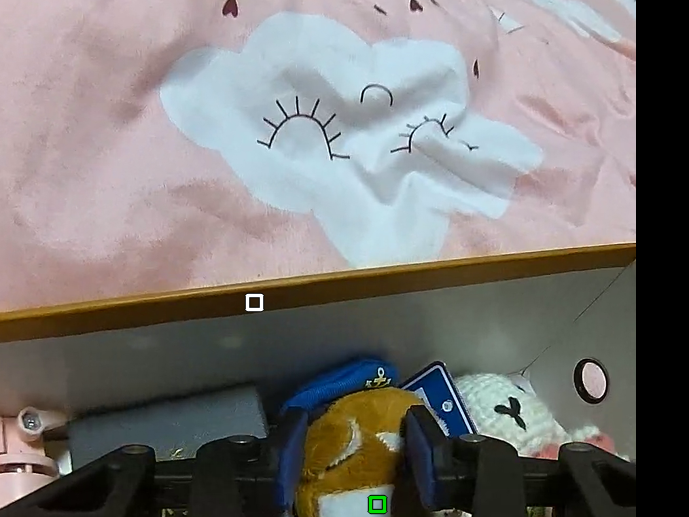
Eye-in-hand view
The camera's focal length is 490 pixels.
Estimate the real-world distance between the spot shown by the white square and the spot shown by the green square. Around 72 mm
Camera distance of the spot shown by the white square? Around 123 mm
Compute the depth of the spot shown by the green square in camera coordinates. Around 134 mm
